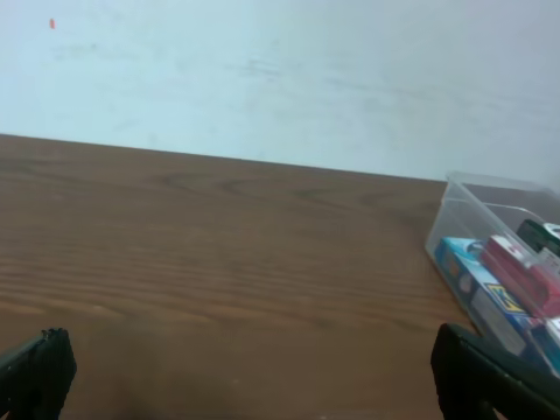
The container at (533, 314) lies ahead of the gripper tips, along the gripper axis, by 0.173 m.
The arm's lateral step to align the jaws with the container at (533, 314) is 0.242 m to the right.
